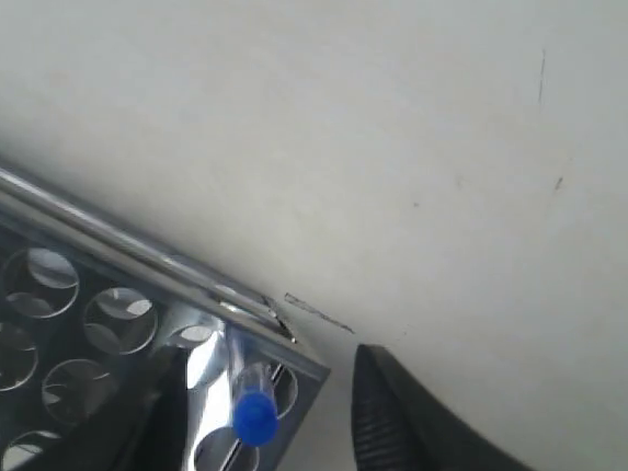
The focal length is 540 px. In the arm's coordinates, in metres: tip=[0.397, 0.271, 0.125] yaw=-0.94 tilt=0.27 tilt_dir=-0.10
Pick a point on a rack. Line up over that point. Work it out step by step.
Rack: at (59, 318)
Spot straight below the gripper: (238, 306)
Error right in the picture ≈ -0.054 m
Error up in the picture ≈ 0.000 m
Picture right, in the arm's axes = (cos(yaw), sin(yaw)) = (cos(-0.94), sin(-0.94)) = (0.590, -0.808)
Picture up, in the arm's axes = (-sin(yaw), cos(yaw)) = (0.808, 0.590)
Move = error right × picture right + error up × picture up = -0.054 × (0.590, -0.808) + 0.000 × (0.808, 0.590) = (-0.032, 0.044) m
New position = tip + move = (0.397, 0.271) + (-0.032, 0.044) = (0.365, 0.315) m
Length of the move = √((-0.032)² + 0.044²) = 0.054 m
Lined up to begin with (within 0.02 m)? 0.054 ≥ 0.02, so no
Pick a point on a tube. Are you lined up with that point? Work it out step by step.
Tube: at (252, 408)
Spot straight below the gripper: (238, 306)
Error right in the picture ≈ -0.001 m
Error up in the picture ≈ -0.018 m
Picture right, in the arm's axes = (cos(yaw), sin(yaw)) = (cos(-0.94), sin(-0.94)) = (0.590, -0.808)
Picture up, in the arm's axes = (-sin(yaw), cos(yaw)) = (0.808, 0.590)
Move = error right × picture right + error up × picture up = -0.001 × (0.590, -0.808) + (-0.018) × (0.808, 0.590) = (-0.015, -0.010) m
New position = tip + move = (0.397, 0.271) + (-0.015, -0.010) = (0.382, 0.261) m
Length of the move = √((-0.015)² + (-0.010)²) = 0.018 m
Lined up (within 0.02 m)? 0.018 < 0.02, so yes
